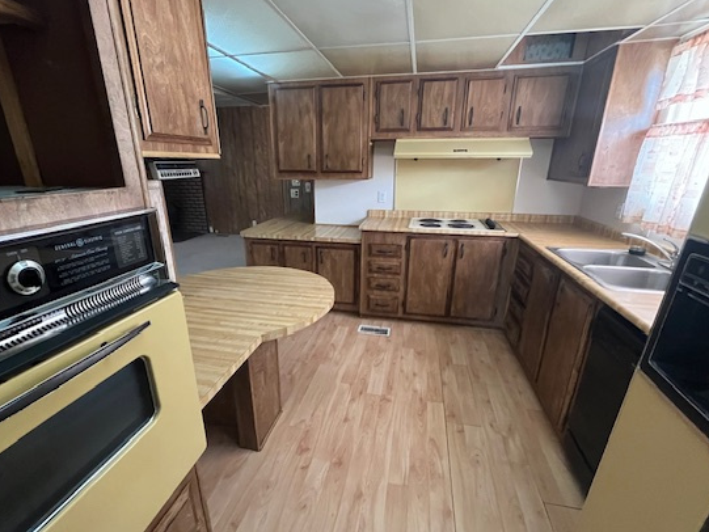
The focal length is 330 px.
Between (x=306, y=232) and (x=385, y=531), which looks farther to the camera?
(x=306, y=232)

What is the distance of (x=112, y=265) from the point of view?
635 mm

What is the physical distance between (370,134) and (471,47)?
3.46 feet

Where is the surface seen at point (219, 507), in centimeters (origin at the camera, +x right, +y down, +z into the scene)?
(-65, 115, 150)

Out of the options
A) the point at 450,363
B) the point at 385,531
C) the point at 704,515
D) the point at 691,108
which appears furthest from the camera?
the point at 450,363

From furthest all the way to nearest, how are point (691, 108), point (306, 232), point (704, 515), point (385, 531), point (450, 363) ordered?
point (306, 232)
point (450, 363)
point (691, 108)
point (385, 531)
point (704, 515)

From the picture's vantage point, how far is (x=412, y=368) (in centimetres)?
260

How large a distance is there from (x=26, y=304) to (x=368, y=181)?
10.8 ft

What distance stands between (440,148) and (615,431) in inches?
98.9

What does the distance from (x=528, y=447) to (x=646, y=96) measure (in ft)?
7.74

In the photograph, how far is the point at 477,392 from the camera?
236cm

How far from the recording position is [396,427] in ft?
6.61

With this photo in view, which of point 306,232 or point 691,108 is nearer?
point 691,108

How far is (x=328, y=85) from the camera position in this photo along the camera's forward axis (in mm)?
3100

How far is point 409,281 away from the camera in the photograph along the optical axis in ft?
10.5

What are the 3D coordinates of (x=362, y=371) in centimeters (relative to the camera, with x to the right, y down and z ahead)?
(5, 83, 256)

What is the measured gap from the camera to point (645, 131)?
234cm

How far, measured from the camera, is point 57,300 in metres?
0.52

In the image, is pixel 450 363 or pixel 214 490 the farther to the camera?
pixel 450 363

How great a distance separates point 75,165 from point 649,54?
3.12 m

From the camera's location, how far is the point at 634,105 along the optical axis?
7.69 ft

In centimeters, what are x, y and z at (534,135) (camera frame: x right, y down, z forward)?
(149, -108, 292)

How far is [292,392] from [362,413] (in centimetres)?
52
